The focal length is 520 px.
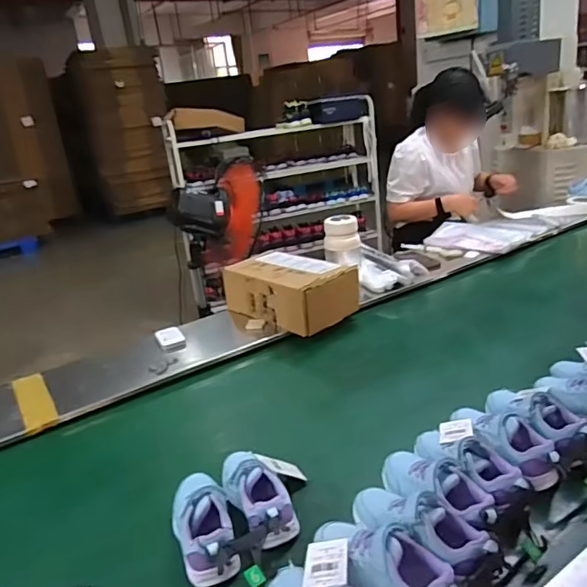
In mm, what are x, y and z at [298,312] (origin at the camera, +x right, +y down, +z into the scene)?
(10, 44, 1187)

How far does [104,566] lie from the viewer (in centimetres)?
96.4

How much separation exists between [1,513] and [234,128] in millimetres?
2112

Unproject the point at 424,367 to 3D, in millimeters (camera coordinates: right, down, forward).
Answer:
(282, 160, 1122)

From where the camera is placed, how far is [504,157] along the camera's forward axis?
2.38 m

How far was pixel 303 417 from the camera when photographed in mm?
1137

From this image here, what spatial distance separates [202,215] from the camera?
1752 millimetres

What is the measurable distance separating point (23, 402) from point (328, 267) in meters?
0.73

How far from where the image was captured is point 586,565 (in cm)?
58.5

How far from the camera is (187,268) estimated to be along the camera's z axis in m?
1.79

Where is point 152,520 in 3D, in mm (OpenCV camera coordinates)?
(-280, 450, 1035)

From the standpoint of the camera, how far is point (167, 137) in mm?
2566

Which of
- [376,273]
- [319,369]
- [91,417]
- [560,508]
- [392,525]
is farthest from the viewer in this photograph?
[376,273]

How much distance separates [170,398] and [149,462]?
13.3 centimetres

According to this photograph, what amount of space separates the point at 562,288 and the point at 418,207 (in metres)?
0.64

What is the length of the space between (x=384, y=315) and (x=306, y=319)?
25.0 centimetres

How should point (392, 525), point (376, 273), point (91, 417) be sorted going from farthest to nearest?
point (376, 273), point (91, 417), point (392, 525)

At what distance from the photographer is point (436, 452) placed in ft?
2.46

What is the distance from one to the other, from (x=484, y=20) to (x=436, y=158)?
103.0 cm

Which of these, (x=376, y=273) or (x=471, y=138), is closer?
(x=376, y=273)

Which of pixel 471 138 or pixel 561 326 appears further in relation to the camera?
pixel 471 138

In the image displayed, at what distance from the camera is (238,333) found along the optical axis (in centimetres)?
129.8

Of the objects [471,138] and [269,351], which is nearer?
[269,351]
